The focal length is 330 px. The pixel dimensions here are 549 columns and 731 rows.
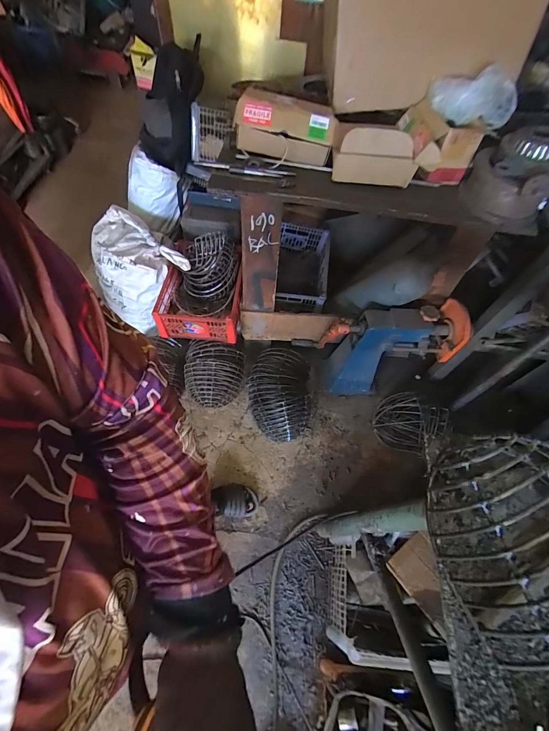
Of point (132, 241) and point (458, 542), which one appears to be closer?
point (458, 542)

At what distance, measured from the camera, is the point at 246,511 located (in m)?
1.161

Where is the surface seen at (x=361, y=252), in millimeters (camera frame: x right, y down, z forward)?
(447, -581, 1690)

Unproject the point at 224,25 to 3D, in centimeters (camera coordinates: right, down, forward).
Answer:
(-18.8, -128.5, 123.6)

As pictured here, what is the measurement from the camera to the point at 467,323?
3.555 feet

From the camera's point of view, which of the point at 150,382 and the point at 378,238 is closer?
the point at 150,382

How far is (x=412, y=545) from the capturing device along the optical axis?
89.4 cm

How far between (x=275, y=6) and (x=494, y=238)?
1295 mm

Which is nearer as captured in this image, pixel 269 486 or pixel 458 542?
pixel 458 542

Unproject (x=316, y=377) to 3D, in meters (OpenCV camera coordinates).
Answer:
(0.192, 0.057, 1.498)

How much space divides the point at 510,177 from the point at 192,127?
110.2cm

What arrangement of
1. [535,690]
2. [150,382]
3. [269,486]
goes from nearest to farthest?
1. [150,382]
2. [535,690]
3. [269,486]

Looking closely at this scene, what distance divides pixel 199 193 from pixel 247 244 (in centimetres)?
52.4

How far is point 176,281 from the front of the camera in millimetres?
1375

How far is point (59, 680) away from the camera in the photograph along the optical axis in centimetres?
22.3

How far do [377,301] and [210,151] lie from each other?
3.067 ft

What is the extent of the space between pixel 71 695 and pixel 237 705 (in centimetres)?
11.9

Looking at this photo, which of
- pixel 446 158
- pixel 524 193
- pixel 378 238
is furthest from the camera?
pixel 378 238

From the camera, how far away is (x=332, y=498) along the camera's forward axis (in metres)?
1.220

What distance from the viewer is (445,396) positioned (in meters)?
1.269

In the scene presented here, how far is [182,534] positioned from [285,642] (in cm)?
101.3

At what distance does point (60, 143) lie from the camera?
2.058 metres

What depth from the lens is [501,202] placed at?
0.852 m
